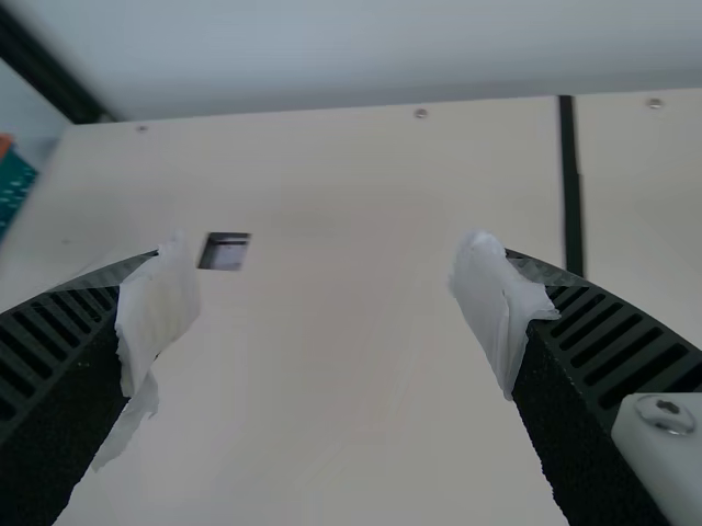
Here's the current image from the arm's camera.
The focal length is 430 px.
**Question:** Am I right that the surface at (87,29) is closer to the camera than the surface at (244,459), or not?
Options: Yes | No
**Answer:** No

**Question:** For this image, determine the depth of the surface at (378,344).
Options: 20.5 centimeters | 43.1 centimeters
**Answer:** 43.1 centimeters

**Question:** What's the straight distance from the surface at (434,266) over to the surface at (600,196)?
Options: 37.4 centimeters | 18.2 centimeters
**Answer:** 18.2 centimeters

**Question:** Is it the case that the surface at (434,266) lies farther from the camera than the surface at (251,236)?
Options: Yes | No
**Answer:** No

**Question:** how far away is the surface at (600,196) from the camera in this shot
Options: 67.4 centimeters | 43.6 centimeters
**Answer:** 43.6 centimeters

